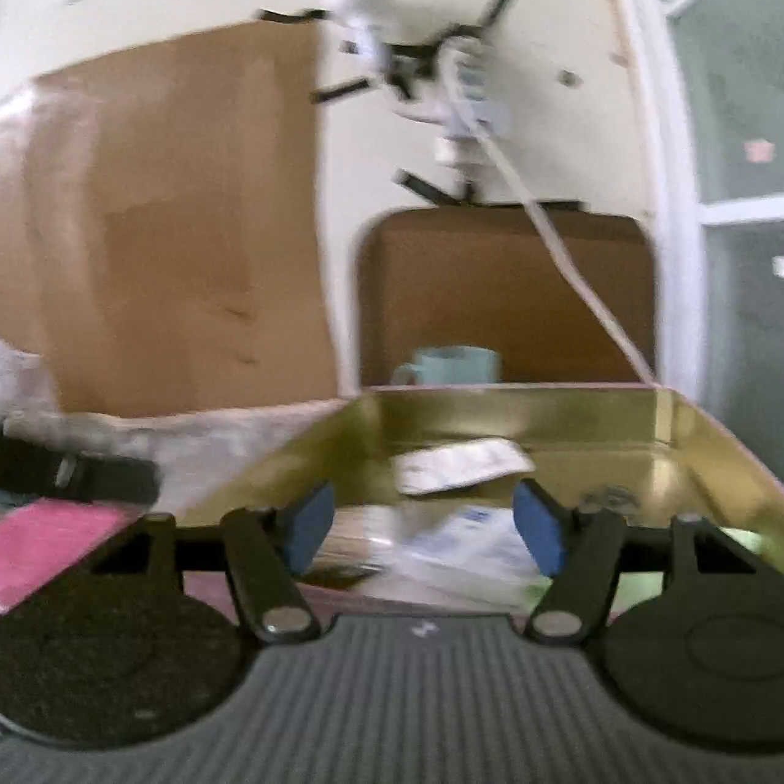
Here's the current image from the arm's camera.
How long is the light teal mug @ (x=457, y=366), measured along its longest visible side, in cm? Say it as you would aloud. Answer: eleven centimetres
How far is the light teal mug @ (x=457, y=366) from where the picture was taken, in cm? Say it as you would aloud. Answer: forty-seven centimetres
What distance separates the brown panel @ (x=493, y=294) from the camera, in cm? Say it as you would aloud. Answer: forty-nine centimetres
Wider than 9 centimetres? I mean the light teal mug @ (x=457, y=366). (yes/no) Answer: no
